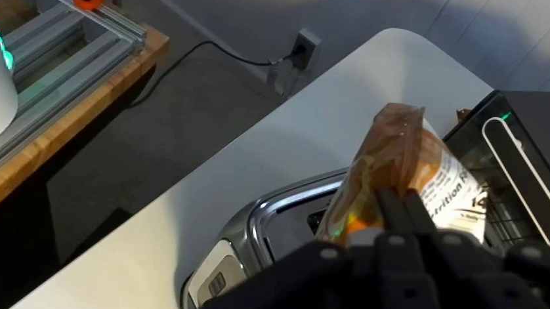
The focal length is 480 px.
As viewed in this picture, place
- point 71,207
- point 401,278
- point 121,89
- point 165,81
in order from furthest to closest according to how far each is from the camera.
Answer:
point 165,81, point 71,207, point 121,89, point 401,278

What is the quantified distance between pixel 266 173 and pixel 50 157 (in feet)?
0.869

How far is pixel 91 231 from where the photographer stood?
1.240 metres

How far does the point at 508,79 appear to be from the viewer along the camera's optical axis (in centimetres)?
121.1

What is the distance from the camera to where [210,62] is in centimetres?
170.4

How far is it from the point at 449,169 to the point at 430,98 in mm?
629

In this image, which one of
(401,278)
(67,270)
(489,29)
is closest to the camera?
(401,278)

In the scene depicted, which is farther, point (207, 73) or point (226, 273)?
point (207, 73)

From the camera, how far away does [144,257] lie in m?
0.492

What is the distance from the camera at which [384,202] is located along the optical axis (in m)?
0.153

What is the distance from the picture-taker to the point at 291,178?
1.980 feet

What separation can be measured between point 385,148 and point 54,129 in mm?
507

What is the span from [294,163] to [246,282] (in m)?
0.511

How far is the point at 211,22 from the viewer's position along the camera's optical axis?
174.1 cm

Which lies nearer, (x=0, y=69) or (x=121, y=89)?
(x=0, y=69)

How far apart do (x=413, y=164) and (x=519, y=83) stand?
3.896ft

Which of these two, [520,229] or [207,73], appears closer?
[520,229]

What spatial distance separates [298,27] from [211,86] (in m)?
0.358

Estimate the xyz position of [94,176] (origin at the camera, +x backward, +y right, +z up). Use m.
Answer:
(-1.338, -0.483, -0.061)

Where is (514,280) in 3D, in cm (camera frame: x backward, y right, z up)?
(-9.9, 5.1, -2.7)

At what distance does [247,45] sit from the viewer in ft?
5.556

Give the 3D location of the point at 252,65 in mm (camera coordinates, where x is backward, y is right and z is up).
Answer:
(-1685, -76, 308)

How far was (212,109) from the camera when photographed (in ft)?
5.200
